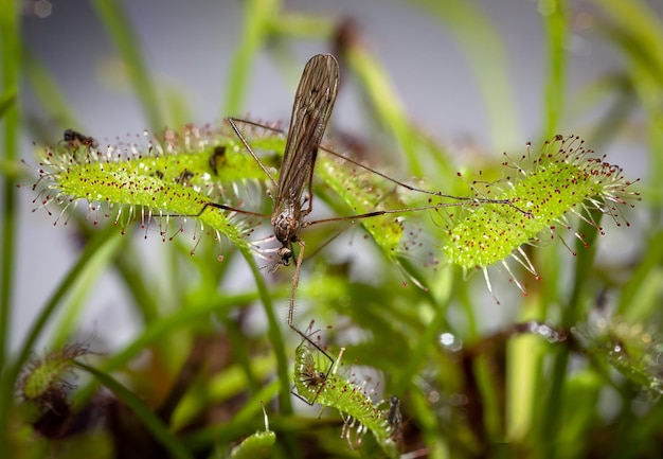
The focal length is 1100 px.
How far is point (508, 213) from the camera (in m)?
0.078
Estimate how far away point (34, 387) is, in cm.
8.4
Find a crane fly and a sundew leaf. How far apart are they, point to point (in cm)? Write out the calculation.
Crane fly: at (303, 169), depth ≈ 8.4 cm
Sundew leaf: at (154, 178), depth ≈ 8.0 cm
Difference in the image plane ≈ 1.1 cm
Depth difference = 8.4 − 8.0 = 0.4 cm
Total distance = √(difference in the image plane² + depth difference²) = √(1.1² + 0.4²) = 1.2 cm
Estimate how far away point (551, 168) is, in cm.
7.8
